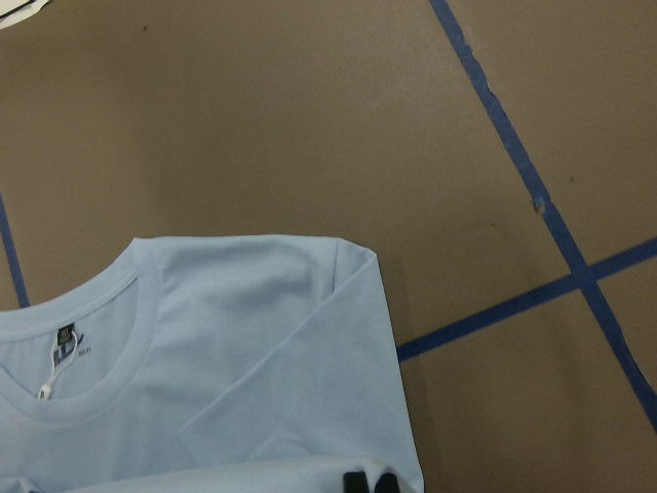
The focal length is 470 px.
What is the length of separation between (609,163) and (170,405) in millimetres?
338

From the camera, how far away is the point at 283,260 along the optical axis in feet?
1.118

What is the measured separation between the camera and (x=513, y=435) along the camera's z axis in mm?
288

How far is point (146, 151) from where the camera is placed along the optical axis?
1.262ft

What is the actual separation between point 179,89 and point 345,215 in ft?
0.577

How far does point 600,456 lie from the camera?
27.5 centimetres

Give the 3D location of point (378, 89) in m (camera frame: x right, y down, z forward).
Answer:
(0.035, -0.111, 0.341)

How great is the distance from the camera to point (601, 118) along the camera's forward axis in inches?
11.78

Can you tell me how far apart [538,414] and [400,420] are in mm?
83

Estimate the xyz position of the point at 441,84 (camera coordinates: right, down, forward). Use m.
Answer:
(0.078, -0.111, 0.329)

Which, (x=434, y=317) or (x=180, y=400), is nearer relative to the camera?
(x=434, y=317)

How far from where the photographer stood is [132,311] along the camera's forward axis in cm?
36.6

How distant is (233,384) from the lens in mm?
335

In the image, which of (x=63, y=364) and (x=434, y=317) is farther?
(x=63, y=364)

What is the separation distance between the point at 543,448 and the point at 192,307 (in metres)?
0.252

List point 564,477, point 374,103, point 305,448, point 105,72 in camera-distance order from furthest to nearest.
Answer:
1. point 105,72
2. point 374,103
3. point 305,448
4. point 564,477

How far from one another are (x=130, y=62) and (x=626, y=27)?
371mm

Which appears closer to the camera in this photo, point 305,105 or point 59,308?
point 305,105

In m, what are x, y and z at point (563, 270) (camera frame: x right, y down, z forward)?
(0.144, 0.016, 0.294)

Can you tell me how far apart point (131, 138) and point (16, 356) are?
202 mm

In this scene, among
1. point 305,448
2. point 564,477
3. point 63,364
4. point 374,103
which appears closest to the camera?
point 564,477

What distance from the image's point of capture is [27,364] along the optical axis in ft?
1.253

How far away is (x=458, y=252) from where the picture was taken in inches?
12.28
